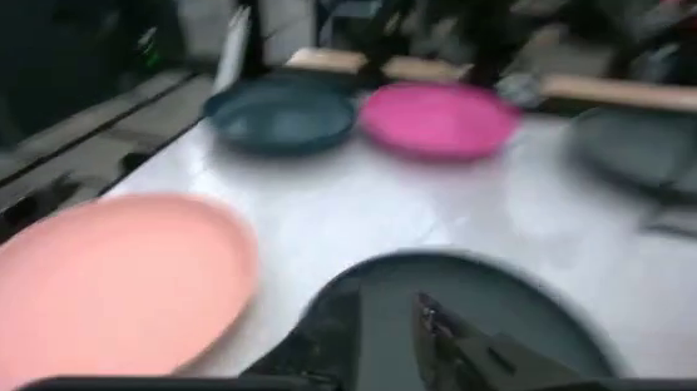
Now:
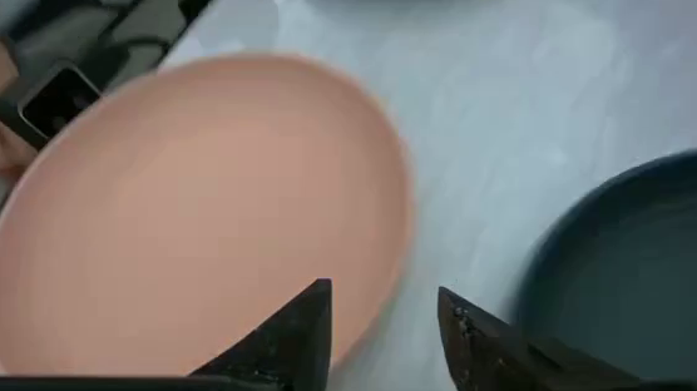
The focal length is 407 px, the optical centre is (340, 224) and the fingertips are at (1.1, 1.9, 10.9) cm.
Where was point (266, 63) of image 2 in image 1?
[171, 200]
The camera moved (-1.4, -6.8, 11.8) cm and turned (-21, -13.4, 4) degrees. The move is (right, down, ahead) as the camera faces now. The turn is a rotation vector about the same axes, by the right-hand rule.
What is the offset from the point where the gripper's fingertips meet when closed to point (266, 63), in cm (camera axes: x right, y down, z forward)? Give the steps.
In image 1: (171, 200)
Lens distortion: small
With the camera's turn undone = (171, 200) rotated by (21, 13.4, -4) degrees = (259, 56)
Disparity in x = 259 - 266 = -7 px, too small to triangulate
Depth ≈ 23.1 cm
Right of the camera = (x - centre x) × depth / focal length = (266 - 340) × 23.1 / 407 = -4.2 cm
Down from the camera = (y - centre y) × depth / focal length = (63 - 224) × 23.1 / 407 = -9.1 cm
Offset = (right, down, depth) - fingertips = (-4.2, -9.1, 23.1) - (1.1, 1.9, 10.9) = (-5.3, -11.0, 12.2) cm
Between the fingers? no
